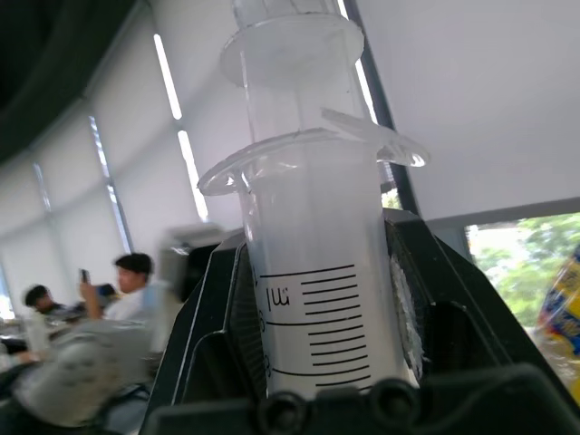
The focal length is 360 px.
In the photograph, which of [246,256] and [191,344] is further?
[246,256]

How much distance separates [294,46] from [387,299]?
0.064m

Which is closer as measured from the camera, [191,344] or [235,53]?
[191,344]

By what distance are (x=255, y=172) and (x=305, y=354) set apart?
44 millimetres

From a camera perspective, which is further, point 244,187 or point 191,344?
point 244,187

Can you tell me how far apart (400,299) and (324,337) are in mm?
20

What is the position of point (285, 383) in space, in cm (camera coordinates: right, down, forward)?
(0.0, 3.9, 8.3)

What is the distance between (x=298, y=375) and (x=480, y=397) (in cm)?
4.1

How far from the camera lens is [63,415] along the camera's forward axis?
0.804 feet

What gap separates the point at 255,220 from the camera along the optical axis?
8.5 centimetres

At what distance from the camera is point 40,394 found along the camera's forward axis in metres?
0.245

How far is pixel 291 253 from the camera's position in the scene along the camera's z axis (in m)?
0.080

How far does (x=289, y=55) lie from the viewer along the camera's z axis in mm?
86

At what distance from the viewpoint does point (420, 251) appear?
7.3 cm

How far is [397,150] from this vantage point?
9.1 centimetres

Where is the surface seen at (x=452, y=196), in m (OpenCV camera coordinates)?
(0.396, -0.049, 0.841)

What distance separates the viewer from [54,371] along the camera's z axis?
251 millimetres

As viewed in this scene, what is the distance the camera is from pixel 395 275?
0.277 ft

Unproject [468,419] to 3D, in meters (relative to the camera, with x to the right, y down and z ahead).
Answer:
(0.025, 0.028, 0.049)

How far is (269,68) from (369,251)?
5.0cm

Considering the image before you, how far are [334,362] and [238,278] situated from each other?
0.095 ft
